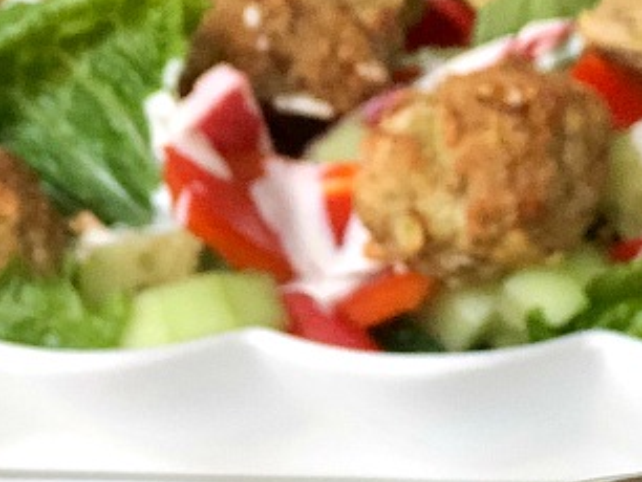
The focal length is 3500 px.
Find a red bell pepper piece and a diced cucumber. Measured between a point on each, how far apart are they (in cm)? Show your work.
Red bell pepper piece: pixel (640, 95), depth ≈ 63.6 cm
Diced cucumber: pixel (202, 309), depth ≈ 58.2 cm
Difference across the image ≈ 8.4 cm
Depth difference = 63.6 - 58.2 = 5.4 cm
Straight-line distance = sqrt(difference across the image^2 + depth difference^2) = sqrt(8.4^2 + 5.4^2) = 10.0 cm
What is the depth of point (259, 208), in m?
0.614
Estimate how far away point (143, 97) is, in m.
0.625
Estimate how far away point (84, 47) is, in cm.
62.9
